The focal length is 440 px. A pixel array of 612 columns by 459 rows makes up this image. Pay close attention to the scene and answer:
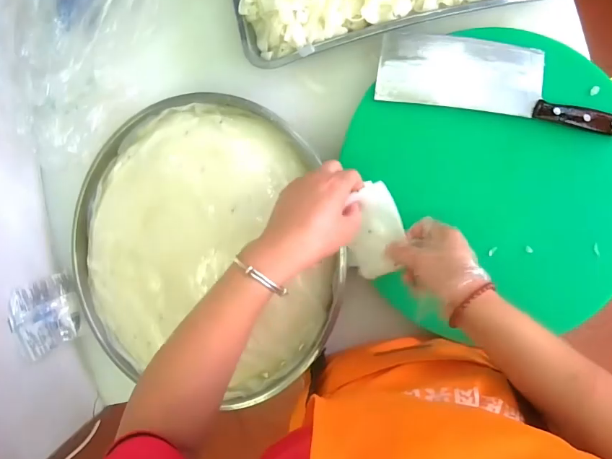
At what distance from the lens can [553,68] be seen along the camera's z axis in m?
0.478

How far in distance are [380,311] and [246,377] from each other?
20.4cm

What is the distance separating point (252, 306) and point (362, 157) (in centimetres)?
23.3

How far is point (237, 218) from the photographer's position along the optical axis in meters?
0.565

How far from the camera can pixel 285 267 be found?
0.412m

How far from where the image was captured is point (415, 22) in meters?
0.512

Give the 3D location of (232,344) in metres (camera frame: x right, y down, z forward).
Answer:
(-0.069, 0.100, 0.391)

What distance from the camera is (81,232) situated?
2.039 feet

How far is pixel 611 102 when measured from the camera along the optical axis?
456 mm

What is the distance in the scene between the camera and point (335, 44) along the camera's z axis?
0.543 metres

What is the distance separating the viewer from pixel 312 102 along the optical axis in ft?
1.918

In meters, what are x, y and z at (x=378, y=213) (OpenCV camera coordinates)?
(0.080, -0.018, 0.487)

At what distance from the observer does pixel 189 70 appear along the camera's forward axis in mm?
610

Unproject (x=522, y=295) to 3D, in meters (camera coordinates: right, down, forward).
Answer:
(0.271, 0.081, 0.507)
